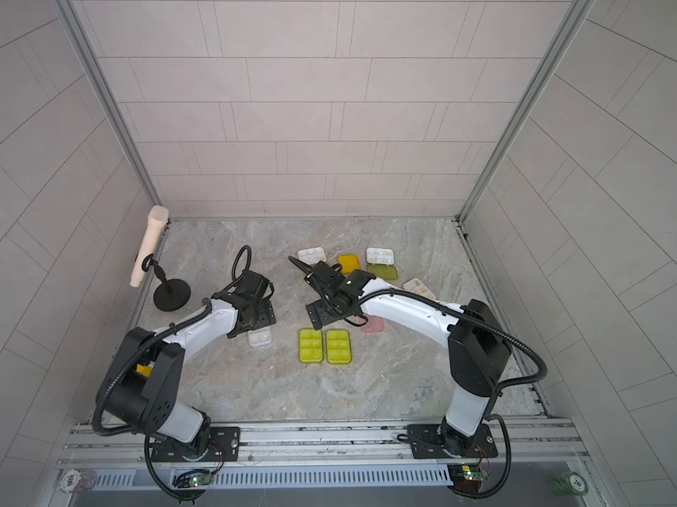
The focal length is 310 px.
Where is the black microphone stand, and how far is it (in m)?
(173, 292), 1.013 m
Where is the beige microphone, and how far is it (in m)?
(158, 215), 0.794 m
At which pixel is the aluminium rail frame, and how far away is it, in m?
(265, 445), 0.743 m
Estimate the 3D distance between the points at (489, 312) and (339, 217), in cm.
80.1
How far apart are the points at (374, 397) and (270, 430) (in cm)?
27.4
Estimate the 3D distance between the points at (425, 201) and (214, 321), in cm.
95.9
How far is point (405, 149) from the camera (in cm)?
104.4
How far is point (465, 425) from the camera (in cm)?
61.1
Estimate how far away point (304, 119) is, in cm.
96.4
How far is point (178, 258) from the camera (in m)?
1.100
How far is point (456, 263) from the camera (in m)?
1.089
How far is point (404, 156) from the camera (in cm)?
106.6
